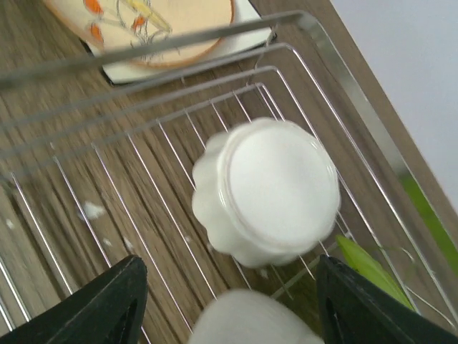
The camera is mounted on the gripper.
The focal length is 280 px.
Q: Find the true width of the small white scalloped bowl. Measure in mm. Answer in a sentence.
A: Edge to edge, the small white scalloped bowl spans 132 millimetres.
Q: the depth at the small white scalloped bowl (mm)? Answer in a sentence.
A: The estimated depth of the small white scalloped bowl from the camera is 228 millimetres.
